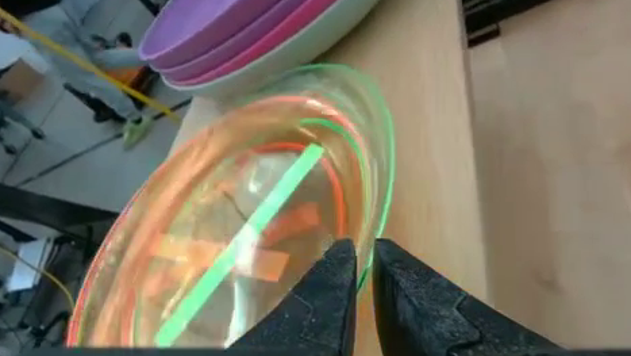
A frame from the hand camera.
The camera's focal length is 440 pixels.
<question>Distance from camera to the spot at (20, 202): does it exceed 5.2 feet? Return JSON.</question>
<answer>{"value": true}</answer>
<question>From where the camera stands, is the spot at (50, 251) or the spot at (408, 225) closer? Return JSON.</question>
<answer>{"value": "spot at (408, 225)"}</answer>
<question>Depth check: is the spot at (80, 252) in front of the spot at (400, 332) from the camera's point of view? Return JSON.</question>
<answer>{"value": false}</answer>
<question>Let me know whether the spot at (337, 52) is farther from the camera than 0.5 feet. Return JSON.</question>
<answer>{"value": true}</answer>
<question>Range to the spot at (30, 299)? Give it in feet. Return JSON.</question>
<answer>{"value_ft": 8.0}</answer>
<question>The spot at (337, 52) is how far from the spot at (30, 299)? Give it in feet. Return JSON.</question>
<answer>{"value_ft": 9.3}</answer>
